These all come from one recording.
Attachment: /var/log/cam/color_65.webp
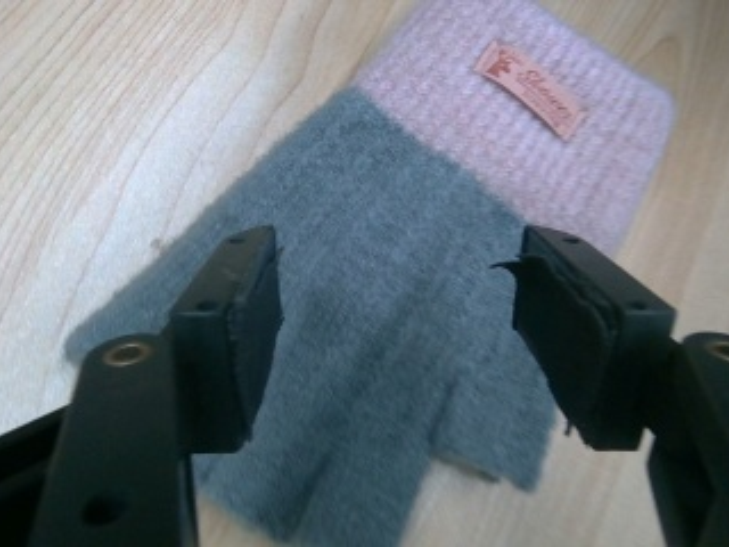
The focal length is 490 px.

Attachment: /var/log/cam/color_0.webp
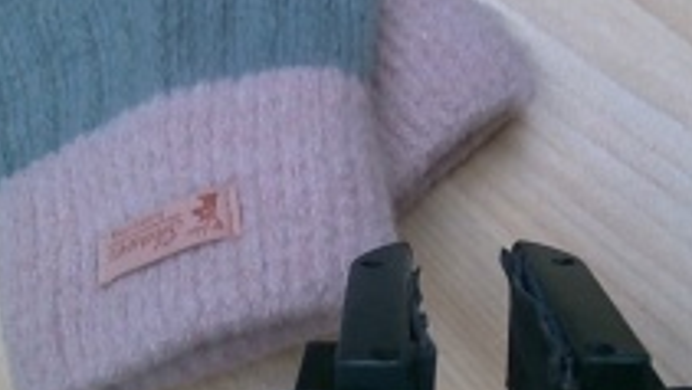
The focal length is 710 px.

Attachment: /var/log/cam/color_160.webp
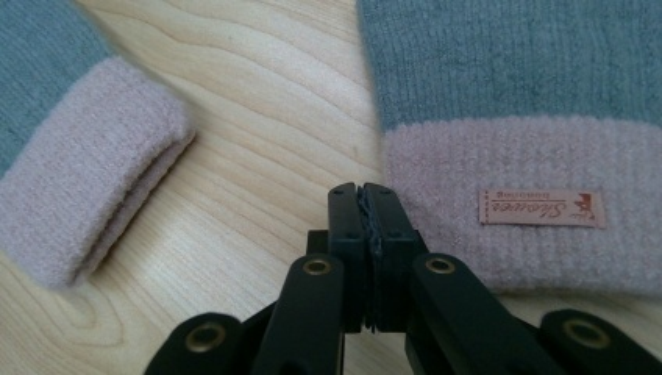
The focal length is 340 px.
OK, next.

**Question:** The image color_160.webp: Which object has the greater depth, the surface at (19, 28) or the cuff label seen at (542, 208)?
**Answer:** surface at (19, 28)

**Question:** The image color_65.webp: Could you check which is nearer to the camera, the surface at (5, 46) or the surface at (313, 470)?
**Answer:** surface at (313, 470)

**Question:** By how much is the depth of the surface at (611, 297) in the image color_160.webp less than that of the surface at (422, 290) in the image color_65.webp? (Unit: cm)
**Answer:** 3.6

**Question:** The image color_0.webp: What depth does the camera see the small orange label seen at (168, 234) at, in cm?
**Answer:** 14.8

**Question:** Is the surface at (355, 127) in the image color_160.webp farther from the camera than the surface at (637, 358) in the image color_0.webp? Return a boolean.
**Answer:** True

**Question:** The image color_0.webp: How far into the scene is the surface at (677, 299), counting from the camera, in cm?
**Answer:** 14.4

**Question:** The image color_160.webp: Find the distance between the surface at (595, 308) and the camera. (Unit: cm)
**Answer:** 10.3

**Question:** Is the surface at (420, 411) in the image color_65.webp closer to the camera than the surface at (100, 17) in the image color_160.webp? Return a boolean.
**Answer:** True

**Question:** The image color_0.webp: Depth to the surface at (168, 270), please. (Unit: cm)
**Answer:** 14.5

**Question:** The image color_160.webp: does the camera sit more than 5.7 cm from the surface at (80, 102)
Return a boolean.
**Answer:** True

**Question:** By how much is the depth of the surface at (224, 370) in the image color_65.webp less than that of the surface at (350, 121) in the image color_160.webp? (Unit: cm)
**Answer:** 5.4

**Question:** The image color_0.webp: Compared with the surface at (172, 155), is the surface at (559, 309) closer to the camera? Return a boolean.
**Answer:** True

